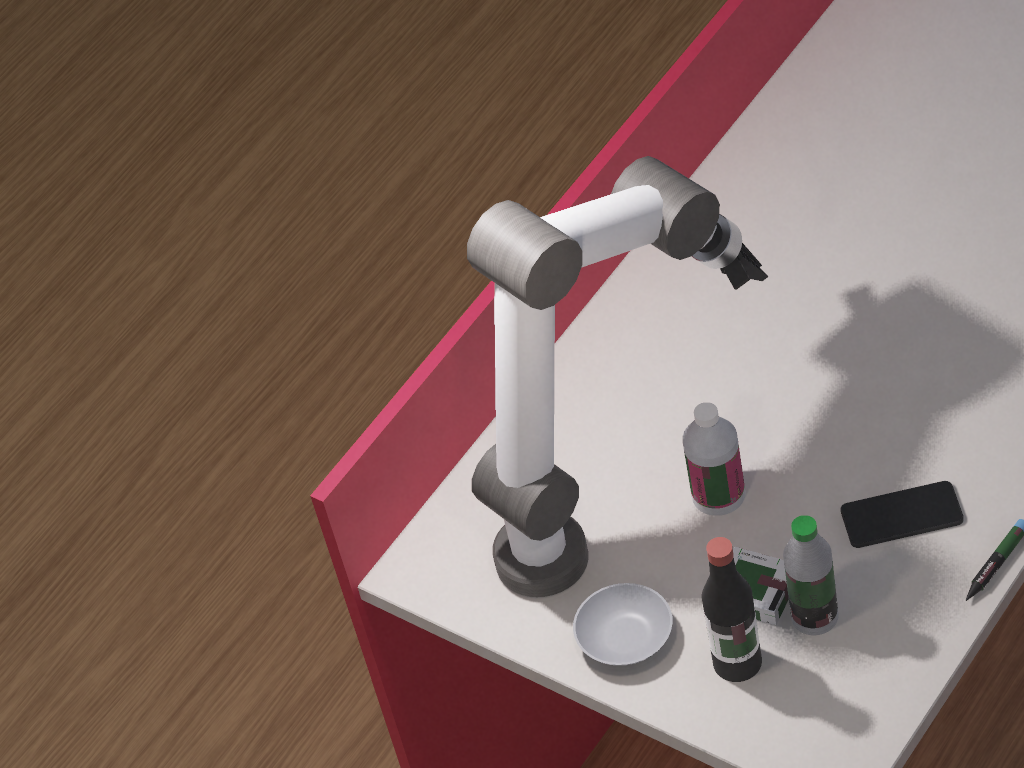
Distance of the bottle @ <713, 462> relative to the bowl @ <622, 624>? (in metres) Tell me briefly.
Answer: The vector from the bowl @ <622, 624> to the bottle @ <713, 462> has a length of 0.23 metres.
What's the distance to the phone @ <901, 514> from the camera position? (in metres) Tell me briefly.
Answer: From where the picture was taken, the phone @ <901, 514> is about 3.49 metres away.
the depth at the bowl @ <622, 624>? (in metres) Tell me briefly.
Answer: From the lens, the bowl @ <622, 624> is about 3.45 metres away.
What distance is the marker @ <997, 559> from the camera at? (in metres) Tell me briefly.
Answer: The camera is separated from the marker @ <997, 559> by 3.42 metres.
